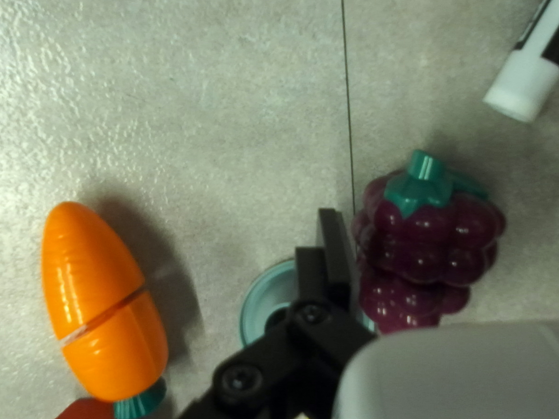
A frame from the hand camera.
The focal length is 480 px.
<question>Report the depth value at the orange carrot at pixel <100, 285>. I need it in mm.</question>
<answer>154 millimetres.</answer>
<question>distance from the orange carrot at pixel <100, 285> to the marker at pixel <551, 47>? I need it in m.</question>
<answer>0.164 metres.</answer>
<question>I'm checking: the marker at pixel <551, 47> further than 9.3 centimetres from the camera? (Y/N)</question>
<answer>Y.</answer>
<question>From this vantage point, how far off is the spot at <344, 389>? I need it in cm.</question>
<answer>7.6 centimetres.</answer>
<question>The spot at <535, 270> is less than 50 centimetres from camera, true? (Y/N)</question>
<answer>Y.</answer>
